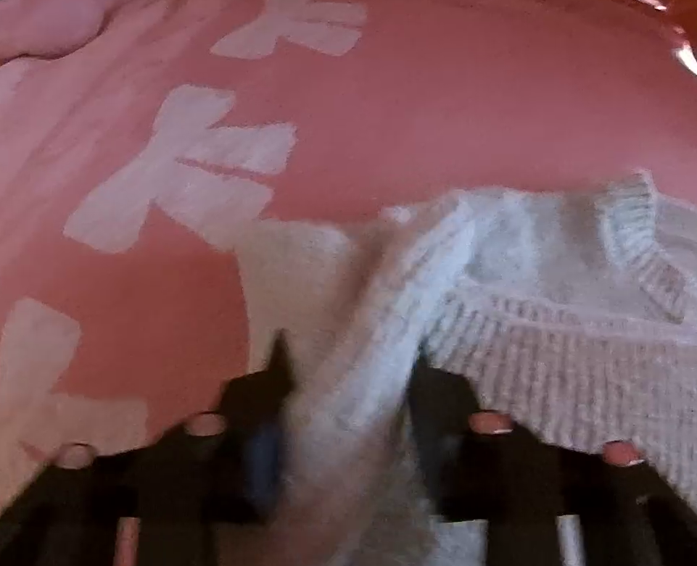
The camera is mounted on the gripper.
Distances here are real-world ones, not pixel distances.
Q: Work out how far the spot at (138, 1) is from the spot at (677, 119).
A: 0.415 meters.
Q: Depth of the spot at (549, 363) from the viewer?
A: 0.141 meters.
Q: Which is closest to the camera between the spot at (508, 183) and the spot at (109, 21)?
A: The spot at (508, 183).
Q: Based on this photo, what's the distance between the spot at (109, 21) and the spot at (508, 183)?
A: 0.295 meters.
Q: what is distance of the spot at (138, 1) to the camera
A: 0.266 meters.
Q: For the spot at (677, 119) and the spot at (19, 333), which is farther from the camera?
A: The spot at (677, 119).
